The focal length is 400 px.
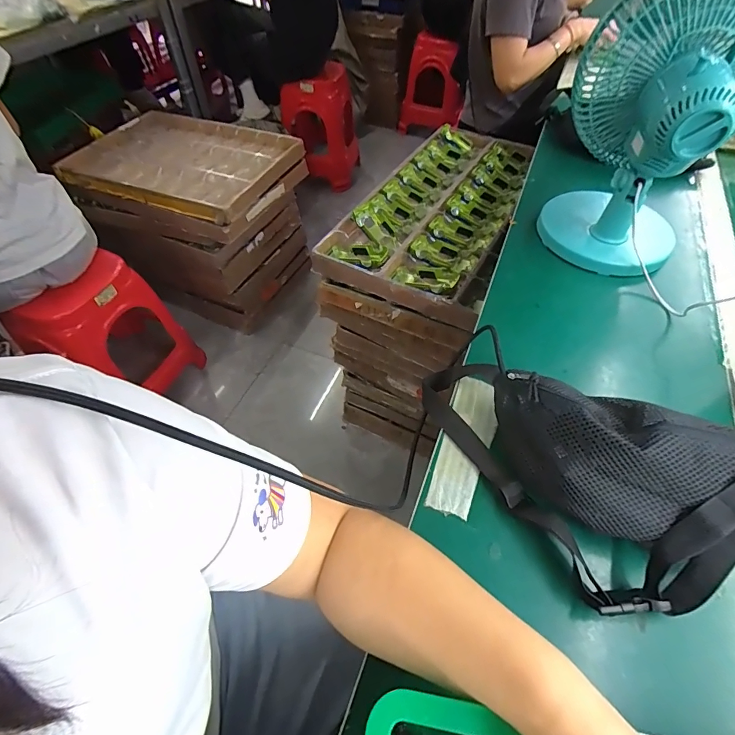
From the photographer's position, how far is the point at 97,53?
2.020 m

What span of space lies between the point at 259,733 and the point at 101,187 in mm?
1374

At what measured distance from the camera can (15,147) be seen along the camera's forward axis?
797 mm

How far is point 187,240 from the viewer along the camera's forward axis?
46.97 inches

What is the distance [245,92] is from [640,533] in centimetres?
230.9

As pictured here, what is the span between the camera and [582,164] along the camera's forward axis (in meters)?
0.742

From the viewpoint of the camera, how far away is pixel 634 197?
54.3 cm

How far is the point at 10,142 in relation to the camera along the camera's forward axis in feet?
2.576

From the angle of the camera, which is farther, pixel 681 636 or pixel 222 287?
pixel 222 287

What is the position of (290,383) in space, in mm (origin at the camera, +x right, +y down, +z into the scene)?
(-271, 56, 1395)

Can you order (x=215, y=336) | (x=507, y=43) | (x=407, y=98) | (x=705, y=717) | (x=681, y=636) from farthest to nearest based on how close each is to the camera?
(x=407, y=98) → (x=215, y=336) → (x=507, y=43) → (x=681, y=636) → (x=705, y=717)

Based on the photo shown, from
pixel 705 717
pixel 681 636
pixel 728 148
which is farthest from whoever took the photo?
pixel 728 148

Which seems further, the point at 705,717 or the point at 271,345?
the point at 271,345

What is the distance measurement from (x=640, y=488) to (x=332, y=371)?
1.149 metres

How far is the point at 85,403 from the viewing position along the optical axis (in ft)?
0.582

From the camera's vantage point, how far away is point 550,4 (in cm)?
98.2

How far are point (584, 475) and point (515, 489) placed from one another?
2.49 inches

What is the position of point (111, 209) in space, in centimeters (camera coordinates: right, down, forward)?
(-79.2, -48.7, 122.3)

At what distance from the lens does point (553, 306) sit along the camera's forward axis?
55.8 cm

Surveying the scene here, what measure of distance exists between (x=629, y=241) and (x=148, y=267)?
53.08 inches

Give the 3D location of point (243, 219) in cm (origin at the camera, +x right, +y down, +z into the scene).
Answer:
(-36.4, -43.5, 116.1)

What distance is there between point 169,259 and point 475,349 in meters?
1.143

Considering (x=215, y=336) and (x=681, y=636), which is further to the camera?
(x=215, y=336)
